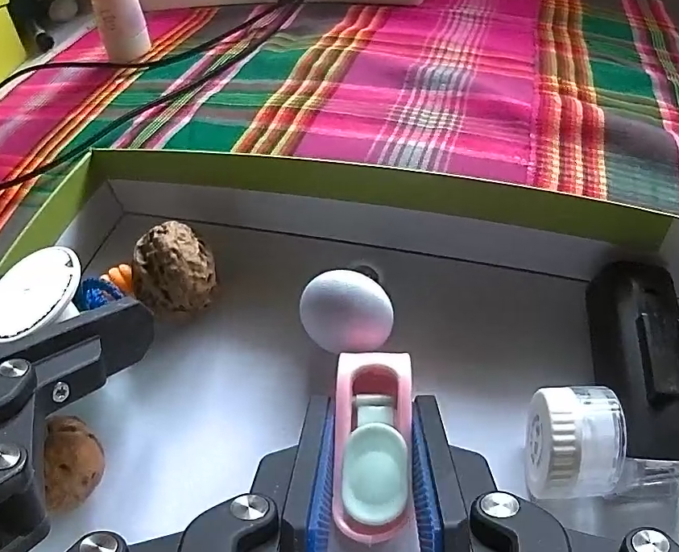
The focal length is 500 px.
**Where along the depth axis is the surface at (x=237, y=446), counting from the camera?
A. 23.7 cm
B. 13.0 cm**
B

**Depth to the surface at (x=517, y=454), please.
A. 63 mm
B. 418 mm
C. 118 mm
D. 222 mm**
C

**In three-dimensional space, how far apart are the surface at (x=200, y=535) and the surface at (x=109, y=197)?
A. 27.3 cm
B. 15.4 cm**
B

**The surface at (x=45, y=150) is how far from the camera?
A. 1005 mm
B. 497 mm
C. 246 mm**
C

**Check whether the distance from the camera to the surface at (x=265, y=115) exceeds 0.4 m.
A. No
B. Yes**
A

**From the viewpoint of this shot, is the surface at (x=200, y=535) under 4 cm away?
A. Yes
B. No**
B

